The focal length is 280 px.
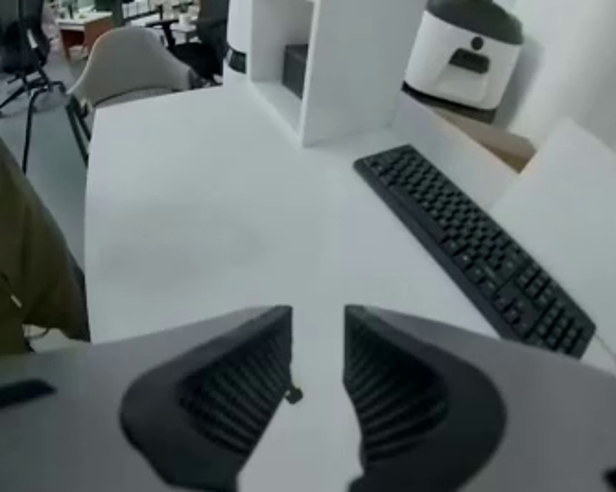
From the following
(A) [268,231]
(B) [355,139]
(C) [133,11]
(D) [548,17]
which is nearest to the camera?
(A) [268,231]

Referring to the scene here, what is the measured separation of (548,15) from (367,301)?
1390mm

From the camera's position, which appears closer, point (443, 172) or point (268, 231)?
point (268, 231)

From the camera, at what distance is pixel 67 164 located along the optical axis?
1655 mm

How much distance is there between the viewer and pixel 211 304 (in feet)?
0.988

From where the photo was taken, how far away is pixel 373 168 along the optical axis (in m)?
0.424

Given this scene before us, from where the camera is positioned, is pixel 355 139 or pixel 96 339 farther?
pixel 355 139

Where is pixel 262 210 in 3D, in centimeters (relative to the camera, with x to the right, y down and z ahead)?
(-6.2, -4.6, 37.9)

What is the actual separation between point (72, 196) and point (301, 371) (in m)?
2.012

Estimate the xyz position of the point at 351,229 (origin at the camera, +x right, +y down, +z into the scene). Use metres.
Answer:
(0.059, -0.021, 0.379)

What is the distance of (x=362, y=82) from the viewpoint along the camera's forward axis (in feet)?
1.359

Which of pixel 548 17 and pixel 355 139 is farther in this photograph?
pixel 548 17

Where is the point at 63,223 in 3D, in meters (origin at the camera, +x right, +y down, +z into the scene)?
(-1.472, -0.043, 1.410)

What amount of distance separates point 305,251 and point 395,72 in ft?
1.224

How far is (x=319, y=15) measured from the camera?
285mm

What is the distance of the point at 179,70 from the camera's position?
90.1 centimetres

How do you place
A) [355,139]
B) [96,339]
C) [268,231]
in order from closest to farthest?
1. [96,339]
2. [268,231]
3. [355,139]

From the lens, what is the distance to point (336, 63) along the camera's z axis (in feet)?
1.179

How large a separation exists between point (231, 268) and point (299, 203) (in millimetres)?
134

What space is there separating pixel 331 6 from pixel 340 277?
14.08 inches

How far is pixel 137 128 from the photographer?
444 millimetres

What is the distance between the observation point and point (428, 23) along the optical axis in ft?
2.510
